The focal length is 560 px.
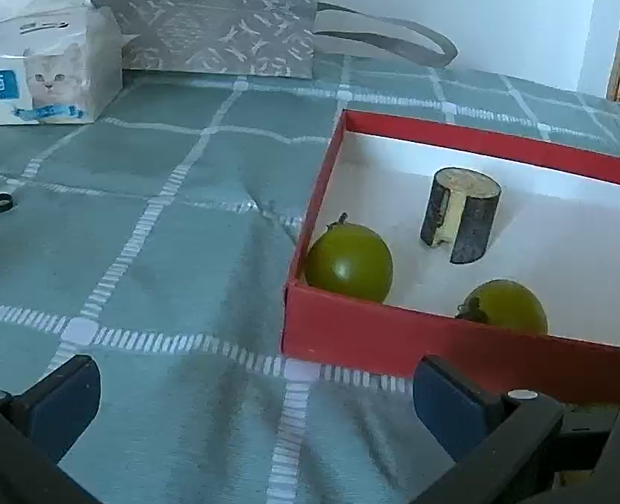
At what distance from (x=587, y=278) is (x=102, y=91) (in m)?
0.35

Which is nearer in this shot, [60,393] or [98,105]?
[60,393]

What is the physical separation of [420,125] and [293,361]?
0.648ft

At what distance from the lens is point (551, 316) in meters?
0.24

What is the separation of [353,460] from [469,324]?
59mm

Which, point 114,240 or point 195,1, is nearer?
point 114,240

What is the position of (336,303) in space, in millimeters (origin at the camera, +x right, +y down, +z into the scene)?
(9, 17, 187)

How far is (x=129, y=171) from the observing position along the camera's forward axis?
0.32 meters

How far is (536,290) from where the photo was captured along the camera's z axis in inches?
10.08

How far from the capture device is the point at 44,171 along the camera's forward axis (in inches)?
12.20

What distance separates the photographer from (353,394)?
19.6 cm

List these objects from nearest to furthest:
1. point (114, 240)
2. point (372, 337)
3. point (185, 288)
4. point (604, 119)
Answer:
point (372, 337) < point (185, 288) < point (114, 240) < point (604, 119)

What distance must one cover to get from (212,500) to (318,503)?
0.104 ft

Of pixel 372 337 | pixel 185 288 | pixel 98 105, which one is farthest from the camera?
pixel 98 105

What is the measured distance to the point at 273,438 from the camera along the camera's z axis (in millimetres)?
175

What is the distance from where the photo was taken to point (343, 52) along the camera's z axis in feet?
1.96

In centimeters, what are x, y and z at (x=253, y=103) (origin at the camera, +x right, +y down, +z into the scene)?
(-4.4, -11.9, 43.4)

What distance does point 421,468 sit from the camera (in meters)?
0.17

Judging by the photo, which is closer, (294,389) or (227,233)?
(294,389)

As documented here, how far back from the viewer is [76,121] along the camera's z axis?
371mm

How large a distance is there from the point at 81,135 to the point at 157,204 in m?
0.12

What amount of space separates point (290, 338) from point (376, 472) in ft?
0.19

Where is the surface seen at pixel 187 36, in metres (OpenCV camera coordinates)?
(-0.105, -0.189, 0.456)
